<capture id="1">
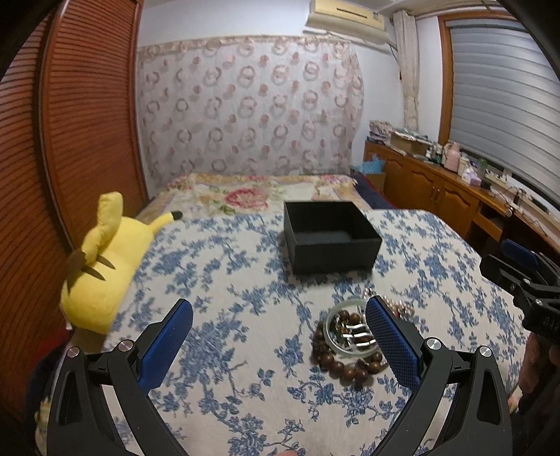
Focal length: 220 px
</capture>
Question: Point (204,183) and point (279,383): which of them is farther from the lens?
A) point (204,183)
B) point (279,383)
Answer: A

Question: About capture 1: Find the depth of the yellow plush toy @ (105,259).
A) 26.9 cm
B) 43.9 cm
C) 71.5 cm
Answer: B

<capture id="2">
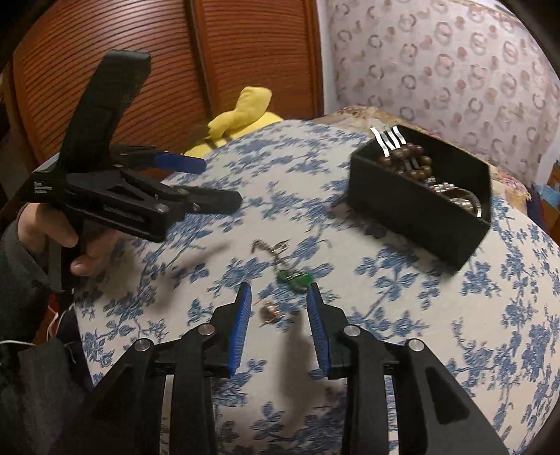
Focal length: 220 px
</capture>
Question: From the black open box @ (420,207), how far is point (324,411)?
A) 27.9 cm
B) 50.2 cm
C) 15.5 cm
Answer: C

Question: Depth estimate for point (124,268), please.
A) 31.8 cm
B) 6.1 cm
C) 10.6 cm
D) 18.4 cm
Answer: D

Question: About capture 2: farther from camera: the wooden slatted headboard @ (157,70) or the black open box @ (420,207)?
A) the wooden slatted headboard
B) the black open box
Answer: A

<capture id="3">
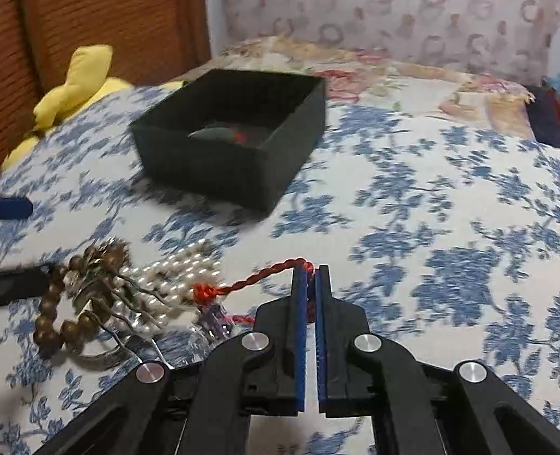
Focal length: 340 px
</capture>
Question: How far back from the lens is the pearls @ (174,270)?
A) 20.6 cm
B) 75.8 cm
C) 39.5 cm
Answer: A

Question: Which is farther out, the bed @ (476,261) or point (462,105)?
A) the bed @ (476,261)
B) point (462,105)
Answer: B

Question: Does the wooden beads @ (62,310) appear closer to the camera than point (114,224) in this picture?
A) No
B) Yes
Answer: B

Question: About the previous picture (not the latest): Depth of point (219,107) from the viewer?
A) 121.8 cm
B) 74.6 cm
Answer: B

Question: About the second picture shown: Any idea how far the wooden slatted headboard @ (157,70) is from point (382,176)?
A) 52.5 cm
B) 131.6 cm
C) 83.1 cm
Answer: C

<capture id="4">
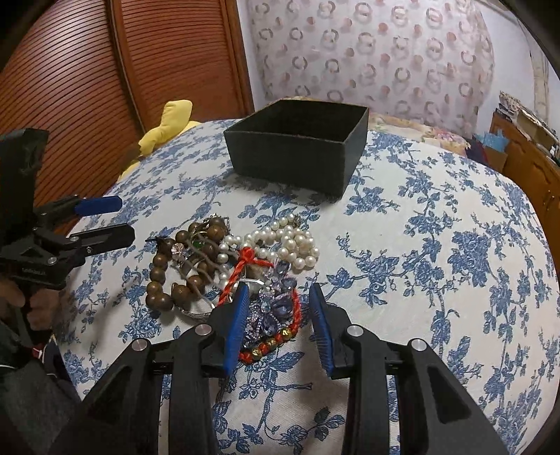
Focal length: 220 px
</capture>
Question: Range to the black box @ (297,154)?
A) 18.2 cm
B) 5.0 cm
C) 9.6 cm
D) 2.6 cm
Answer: A

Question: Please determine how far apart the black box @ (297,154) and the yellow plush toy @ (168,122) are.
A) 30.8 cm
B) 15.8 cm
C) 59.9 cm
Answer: C

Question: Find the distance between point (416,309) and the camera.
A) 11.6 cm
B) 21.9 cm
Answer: A

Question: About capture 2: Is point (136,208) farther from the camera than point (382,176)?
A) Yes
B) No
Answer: B

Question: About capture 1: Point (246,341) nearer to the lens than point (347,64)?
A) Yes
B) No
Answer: A

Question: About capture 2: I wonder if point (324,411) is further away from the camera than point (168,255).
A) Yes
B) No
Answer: B

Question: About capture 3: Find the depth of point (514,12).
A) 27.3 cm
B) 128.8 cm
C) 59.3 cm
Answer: B

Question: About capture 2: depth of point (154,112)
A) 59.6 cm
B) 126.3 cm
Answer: A

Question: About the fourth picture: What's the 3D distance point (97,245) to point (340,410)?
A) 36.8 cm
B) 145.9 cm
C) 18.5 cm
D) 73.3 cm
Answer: C

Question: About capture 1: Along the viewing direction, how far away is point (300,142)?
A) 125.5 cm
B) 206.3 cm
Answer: B

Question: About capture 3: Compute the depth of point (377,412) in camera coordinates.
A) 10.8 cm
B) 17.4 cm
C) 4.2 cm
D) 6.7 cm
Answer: D

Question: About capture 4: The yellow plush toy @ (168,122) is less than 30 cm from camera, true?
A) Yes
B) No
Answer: B

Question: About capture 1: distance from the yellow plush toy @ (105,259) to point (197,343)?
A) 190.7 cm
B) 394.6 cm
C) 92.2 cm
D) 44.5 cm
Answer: D

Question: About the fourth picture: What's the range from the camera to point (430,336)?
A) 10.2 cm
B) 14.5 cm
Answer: A

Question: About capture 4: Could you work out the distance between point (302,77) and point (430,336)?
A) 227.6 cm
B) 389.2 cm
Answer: A

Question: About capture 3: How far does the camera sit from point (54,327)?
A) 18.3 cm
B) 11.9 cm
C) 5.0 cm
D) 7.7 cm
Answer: A

